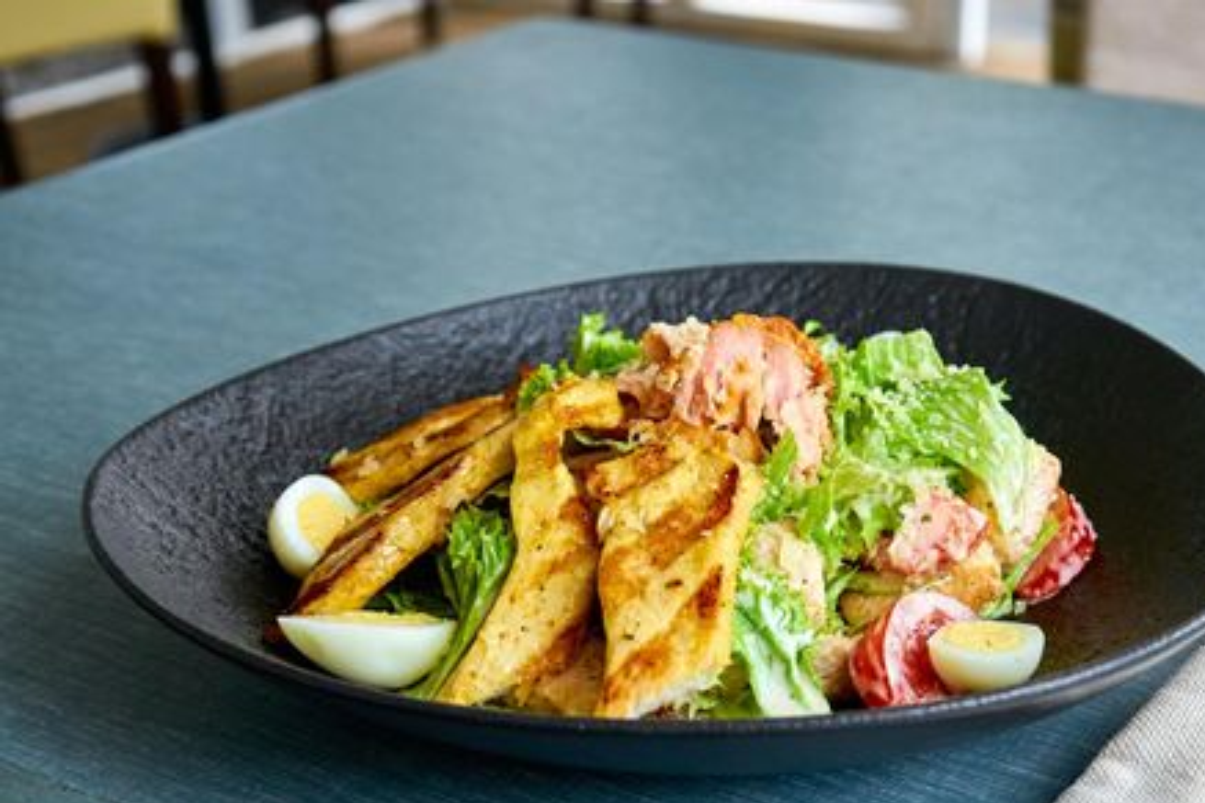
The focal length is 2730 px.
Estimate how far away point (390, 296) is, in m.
0.866
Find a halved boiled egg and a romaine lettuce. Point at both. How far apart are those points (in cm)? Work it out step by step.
Halved boiled egg: at (370, 644), depth: about 56.0 cm
Romaine lettuce: at (911, 440), depth: about 60.7 cm
Difference across the image: about 12.2 cm
Depth difference = 60.7 - 56.0 = 4.7 cm
Straight-line distance = sqrt(difference across the image^2 + depth difference^2) = sqrt(12.2^2 + 4.7^2) = 13.1 cm
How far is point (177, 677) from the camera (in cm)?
61.3
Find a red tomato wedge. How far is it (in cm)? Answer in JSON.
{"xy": [903, 649], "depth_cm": 56.0}
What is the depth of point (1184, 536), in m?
0.610
